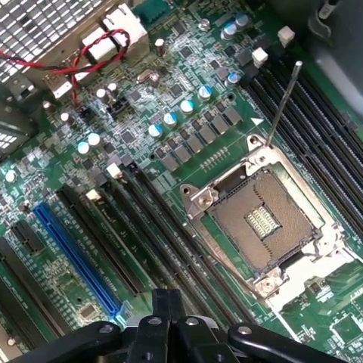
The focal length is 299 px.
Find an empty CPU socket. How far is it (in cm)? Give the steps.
Location: (261, 223)
Edge pixels: (236, 187), (290, 256)
Size in the image = √((290 - 236)² + (256 - 187)²) = 88 px
Physical size ≈ 5.8 cm
Distance = focal length · physical size / size in the image = 299 · 5.8 / 88 = 19.7 cm
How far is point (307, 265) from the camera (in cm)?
19.1
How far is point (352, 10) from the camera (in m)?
0.155
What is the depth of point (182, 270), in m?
0.206
